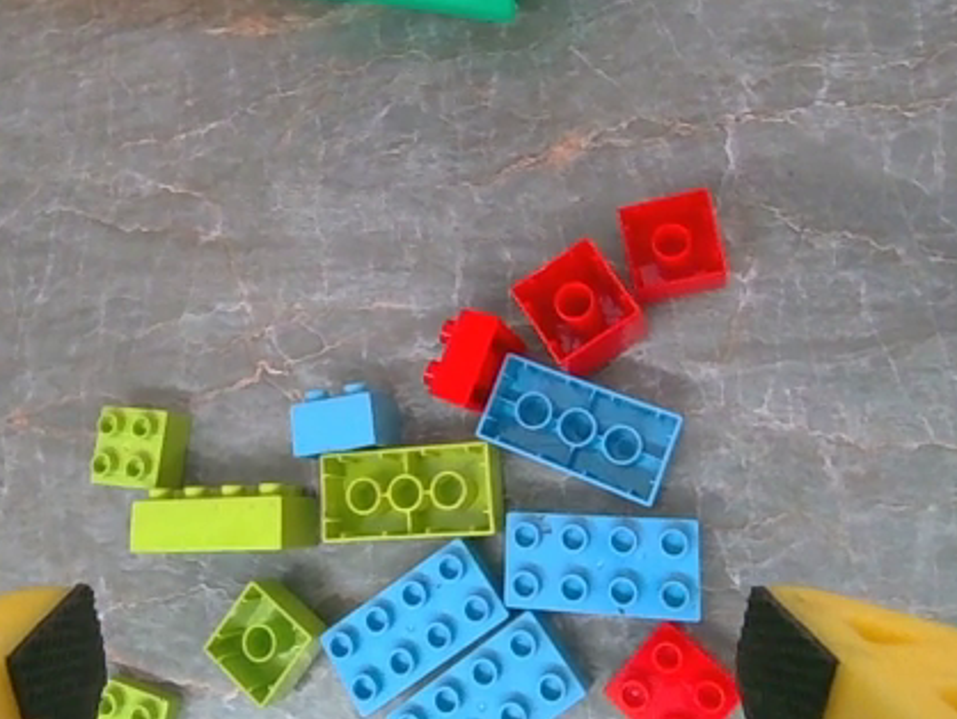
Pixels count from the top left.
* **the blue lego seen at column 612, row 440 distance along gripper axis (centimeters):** 18.8
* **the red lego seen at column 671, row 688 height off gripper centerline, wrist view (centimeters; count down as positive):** +16.3
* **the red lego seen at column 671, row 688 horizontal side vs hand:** right
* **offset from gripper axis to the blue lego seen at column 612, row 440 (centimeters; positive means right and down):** (+6.8, +11.1)
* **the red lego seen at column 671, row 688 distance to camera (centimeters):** 28.0
